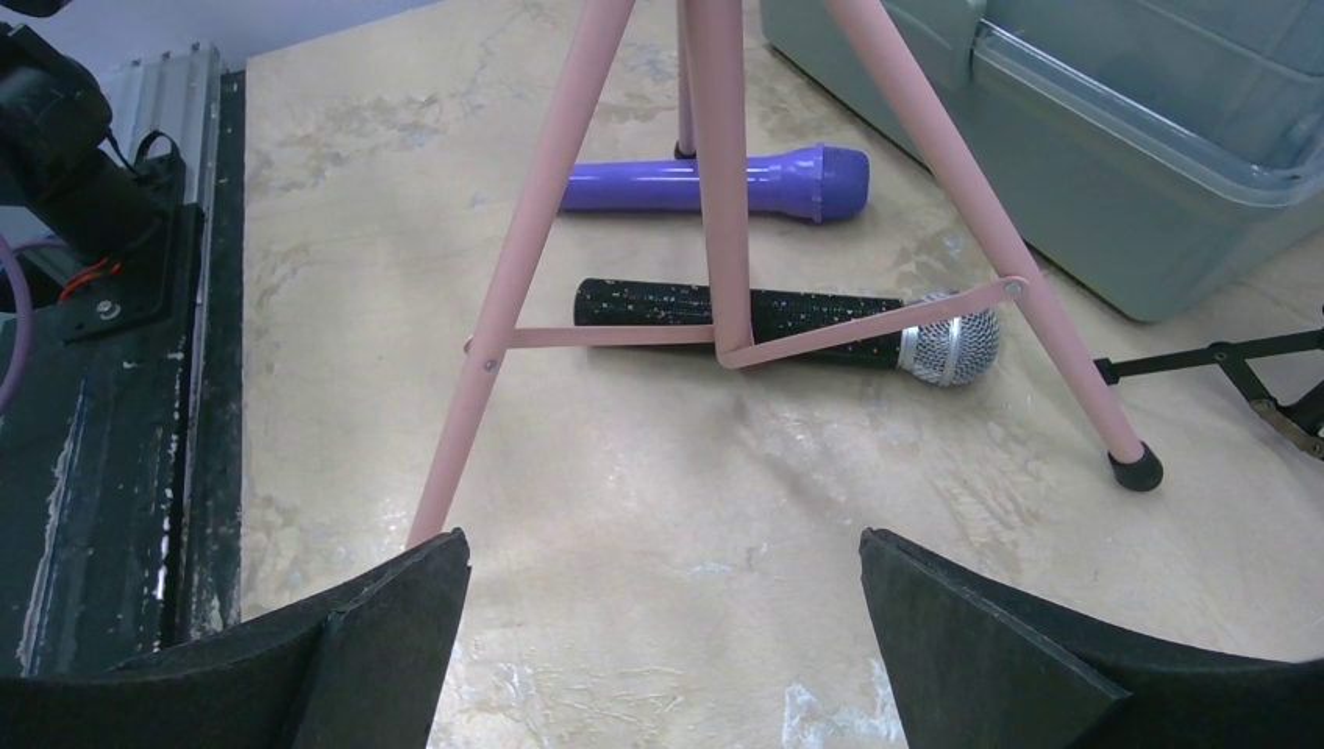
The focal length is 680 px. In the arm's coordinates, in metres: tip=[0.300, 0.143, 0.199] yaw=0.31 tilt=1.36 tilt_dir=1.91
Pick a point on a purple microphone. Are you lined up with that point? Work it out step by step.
Purple microphone: pixel (648, 186)
Where the gripper would land, going straight down: (711, 713)
Error right in the picture ≈ -0.028 m
Error up in the picture ≈ 0.323 m
Picture right, in the arm's axes = (cos(yaw), sin(yaw)) = (cos(0.31), sin(0.31)) = (0.952, 0.305)
Picture up, in the arm's axes = (-sin(yaw), cos(yaw)) = (-0.305, 0.952)
Move = error right × picture right + error up × picture up = -0.028 × (0.952, 0.305) + 0.323 × (-0.305, 0.952) = (-0.125, 0.299) m
Target = tip + move = (0.300, 0.143) + (-0.125, 0.299) = (0.175, 0.442) m
Distance to move = √((-0.125)² + 0.299²) = 0.324 m
Lined up (within 0.02 m)? 0.324 ≥ 0.02, so no
